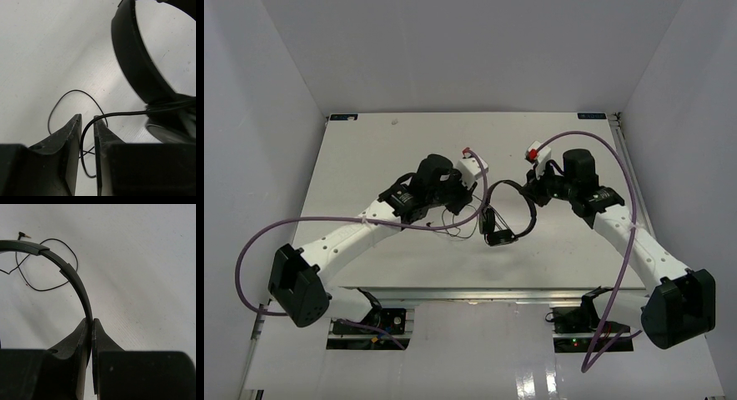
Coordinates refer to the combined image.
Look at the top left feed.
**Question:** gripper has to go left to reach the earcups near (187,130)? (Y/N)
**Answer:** N

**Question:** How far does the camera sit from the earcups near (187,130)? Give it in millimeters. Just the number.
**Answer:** 113

